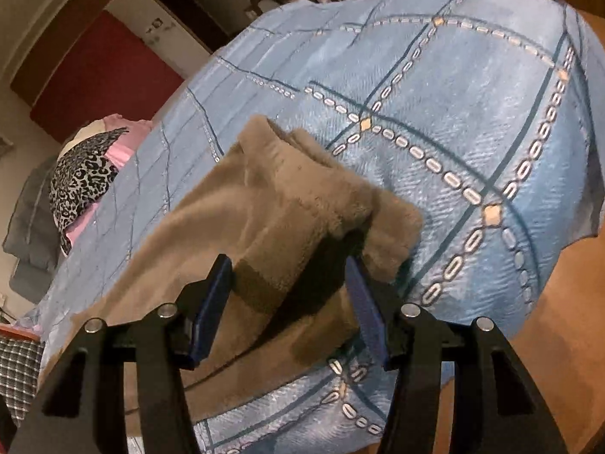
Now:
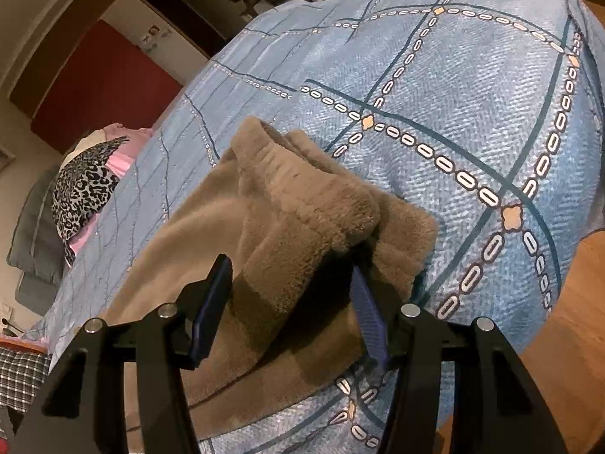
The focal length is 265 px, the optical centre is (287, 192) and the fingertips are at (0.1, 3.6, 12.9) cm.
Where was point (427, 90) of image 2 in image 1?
[422, 97]
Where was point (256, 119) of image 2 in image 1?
[263, 116]
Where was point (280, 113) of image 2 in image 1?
[283, 111]
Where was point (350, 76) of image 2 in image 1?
[351, 80]
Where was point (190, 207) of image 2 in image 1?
[193, 197]
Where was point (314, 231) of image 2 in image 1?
[314, 216]
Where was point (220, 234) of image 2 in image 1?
[223, 223]
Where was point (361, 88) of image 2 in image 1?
[361, 92]
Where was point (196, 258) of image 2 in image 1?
[198, 247]
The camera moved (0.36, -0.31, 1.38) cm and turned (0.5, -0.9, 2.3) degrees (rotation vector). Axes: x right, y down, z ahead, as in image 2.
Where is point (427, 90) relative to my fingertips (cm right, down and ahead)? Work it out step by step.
In image 1: (422, 97)
Lens distortion: too large to triangulate
Depth by eye ≈ 14.6 cm
Right of the camera ≈ 9.1 cm
Down from the camera ≈ -6.6 cm
From the fingertips = (right, down, depth) - fingertips = (9.1, -6.6, 14.6) - (0.1, 3.6, 12.9) = (9.0, -10.2, 1.7) cm
Between the fingers? no
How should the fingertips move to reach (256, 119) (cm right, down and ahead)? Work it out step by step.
In image 1: (263, 116)
Lens distortion: small
With the camera's turn undone = (263, 116) rotated by (-0.5, 0.9, -2.3) degrees = (264, 120)
Shift in x = 264 - 256 = 8 px, too small to triangulate
Depth by eye ≈ 16.8 cm
Right of the camera ≈ -2.1 cm
Down from the camera ≈ -4.8 cm
From the fingertips = (right, down, depth) - fingertips = (-2.1, -4.8, 16.8) - (0.1, 3.6, 12.9) = (-2.2, -8.4, 3.9) cm
Between the fingers? no
